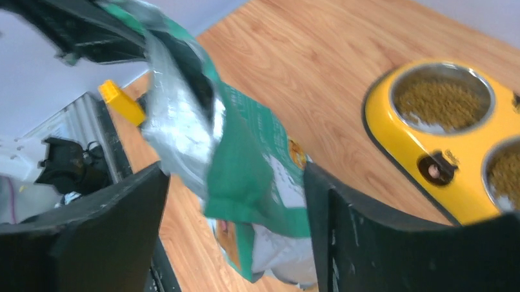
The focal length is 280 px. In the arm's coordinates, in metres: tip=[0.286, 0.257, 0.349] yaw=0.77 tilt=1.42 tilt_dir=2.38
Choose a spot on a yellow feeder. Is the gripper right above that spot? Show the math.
Yellow feeder: at (458, 153)
Going straight down, the gripper lands at: (300, 253)
Offset right in the picture: about 0.237 m
Offset up in the picture: about 0.115 m
Picture right, in the arm's axes = (cos(yaw), sin(yaw)) = (cos(0.77), sin(0.77)) = (0.718, 0.696)
Picture up, in the arm's axes = (-sin(yaw), cos(yaw)) = (-0.696, 0.718)
Move = offset right * picture right + offset up * picture up = 0.237 * (0.718, 0.696) + 0.115 * (-0.696, 0.718) = (0.090, 0.248) m
New position = tip + move = (0.286, 0.257) + (0.090, 0.248) = (0.376, 0.505) m
Distance to move = sqrt(0.090^2 + 0.248^2) = 0.264 m
Lined up (within 0.02 m)? 0.264 >= 0.02, so no
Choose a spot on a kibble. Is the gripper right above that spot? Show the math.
Kibble: at (437, 102)
Going straight down, the gripper lands at: (300, 253)
Offset right in the picture: about 0.249 m
Offset up in the picture: about 0.218 m
Picture right, in the arm's axes = (cos(yaw), sin(yaw)) = (cos(0.77), sin(0.77)) = (0.718, 0.696)
Picture up, in the arm's axes = (-sin(yaw), cos(yaw)) = (-0.696, 0.718)
Move = offset right * picture right + offset up * picture up = 0.249 * (0.718, 0.696) + 0.218 * (-0.696, 0.718) = (0.027, 0.330) m
New position = tip + move = (0.286, 0.257) + (0.027, 0.330) = (0.313, 0.587) m
Distance to move = sqrt(0.027^2 + 0.330^2) = 0.331 m
Lined up (within 0.02 m)? 0.331 >= 0.02, so no
